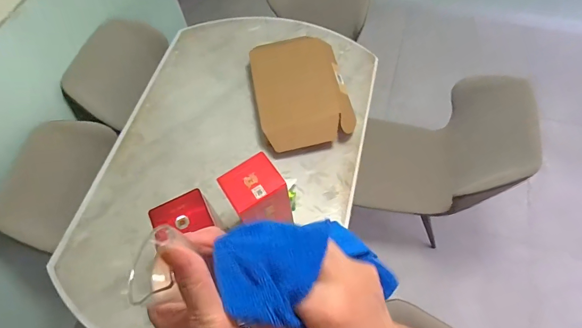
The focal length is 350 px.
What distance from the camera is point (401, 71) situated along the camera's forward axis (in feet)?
6.903

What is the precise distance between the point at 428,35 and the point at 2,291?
2283 mm

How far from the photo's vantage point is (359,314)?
22.7cm

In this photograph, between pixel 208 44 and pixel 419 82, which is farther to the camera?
pixel 419 82

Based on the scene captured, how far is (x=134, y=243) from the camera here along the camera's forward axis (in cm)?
103.7

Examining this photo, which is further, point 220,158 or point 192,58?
point 192,58

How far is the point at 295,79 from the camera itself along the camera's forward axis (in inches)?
44.62

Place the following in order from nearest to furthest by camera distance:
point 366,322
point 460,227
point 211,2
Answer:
point 366,322 < point 460,227 < point 211,2

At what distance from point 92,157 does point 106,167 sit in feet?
0.337

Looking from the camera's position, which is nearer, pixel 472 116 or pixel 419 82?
pixel 472 116

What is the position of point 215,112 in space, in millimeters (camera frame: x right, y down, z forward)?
(-263, -180, 1216)

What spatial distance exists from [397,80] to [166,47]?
1389mm

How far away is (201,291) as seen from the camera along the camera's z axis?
0.196 meters

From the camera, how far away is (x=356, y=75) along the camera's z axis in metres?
1.222

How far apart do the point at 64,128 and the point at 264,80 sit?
659mm

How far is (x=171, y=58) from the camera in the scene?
4.358 feet

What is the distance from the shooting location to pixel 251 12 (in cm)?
245.2

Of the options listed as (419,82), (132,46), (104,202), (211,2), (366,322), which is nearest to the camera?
(366,322)

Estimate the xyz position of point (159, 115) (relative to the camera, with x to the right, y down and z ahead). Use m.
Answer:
(-0.461, -0.171, 1.229)

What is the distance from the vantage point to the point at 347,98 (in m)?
1.126

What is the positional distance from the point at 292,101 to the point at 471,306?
1.640 m

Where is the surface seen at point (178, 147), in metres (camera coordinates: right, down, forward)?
(-0.378, -0.056, 1.175)

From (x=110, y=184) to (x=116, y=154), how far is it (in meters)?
0.109
